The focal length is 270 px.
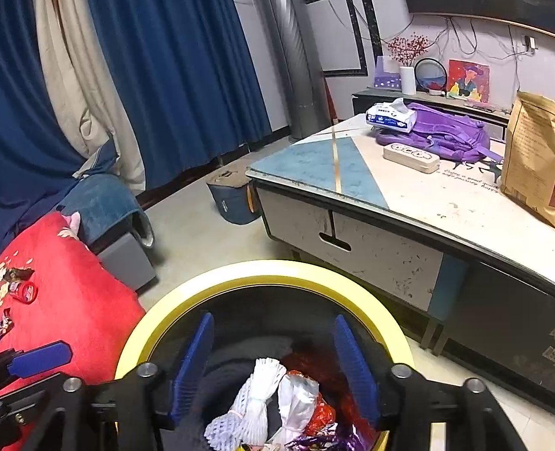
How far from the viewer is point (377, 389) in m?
0.065

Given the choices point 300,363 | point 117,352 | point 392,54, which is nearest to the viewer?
point 117,352

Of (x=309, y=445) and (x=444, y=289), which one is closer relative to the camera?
(x=309, y=445)

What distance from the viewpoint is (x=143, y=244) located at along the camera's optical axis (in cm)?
106.4

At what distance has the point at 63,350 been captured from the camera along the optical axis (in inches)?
5.27

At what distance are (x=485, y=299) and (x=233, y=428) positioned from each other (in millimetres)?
498

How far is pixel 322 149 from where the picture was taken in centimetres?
82.5

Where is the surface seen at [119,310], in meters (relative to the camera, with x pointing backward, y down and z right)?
(-0.238, 0.086, -0.168)

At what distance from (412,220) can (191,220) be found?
1.329 meters

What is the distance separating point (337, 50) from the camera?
1.847 m

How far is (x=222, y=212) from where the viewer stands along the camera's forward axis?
142.2 centimetres

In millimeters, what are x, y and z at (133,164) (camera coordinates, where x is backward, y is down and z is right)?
(-1670, -453, -1014)

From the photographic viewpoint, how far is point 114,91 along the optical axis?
142.3 cm

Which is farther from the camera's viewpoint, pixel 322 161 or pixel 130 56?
pixel 130 56

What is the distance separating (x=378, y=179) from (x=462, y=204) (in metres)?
0.209

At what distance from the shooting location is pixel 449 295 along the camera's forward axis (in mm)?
466

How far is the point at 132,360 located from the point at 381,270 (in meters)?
0.563

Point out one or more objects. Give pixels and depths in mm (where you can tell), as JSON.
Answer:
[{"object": "purple bag", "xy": [442, 138], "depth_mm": 647}, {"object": "white glove", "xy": [261, 395], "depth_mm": 337}, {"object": "red blanket", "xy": [54, 279], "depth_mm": 281}, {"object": "low table", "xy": [368, 244], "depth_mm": 594}, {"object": "red cap", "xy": [24, 290]}, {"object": "tissue pack", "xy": [392, 116], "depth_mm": 736}]
